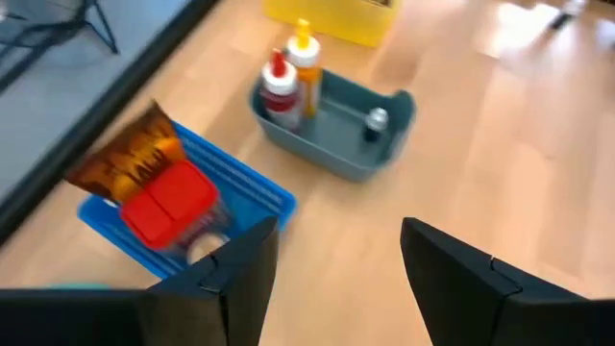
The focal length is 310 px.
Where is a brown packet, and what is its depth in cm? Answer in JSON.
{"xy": [129, 160], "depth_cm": 23.4}
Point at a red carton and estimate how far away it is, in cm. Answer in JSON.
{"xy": [172, 201], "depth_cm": 23.8}
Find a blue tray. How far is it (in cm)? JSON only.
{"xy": [252, 188], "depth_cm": 29.8}
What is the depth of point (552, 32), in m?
0.441
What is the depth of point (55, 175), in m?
0.316
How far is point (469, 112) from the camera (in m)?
0.382
